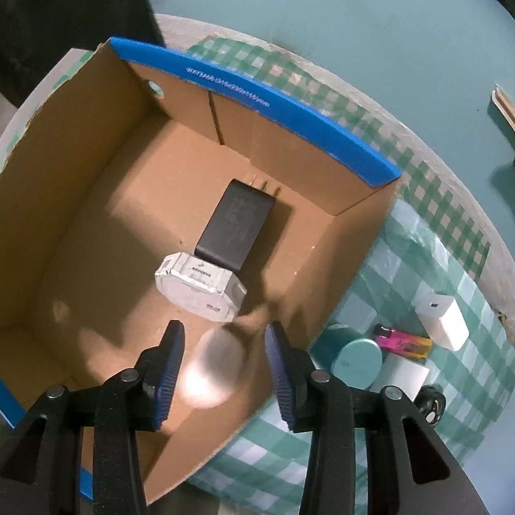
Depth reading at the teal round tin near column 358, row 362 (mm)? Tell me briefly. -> I'd estimate 147 millimetres.
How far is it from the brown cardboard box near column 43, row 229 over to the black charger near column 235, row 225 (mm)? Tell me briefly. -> Straight line: 187 millimetres.
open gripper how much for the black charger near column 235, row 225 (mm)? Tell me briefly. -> Just about 35 millimetres.
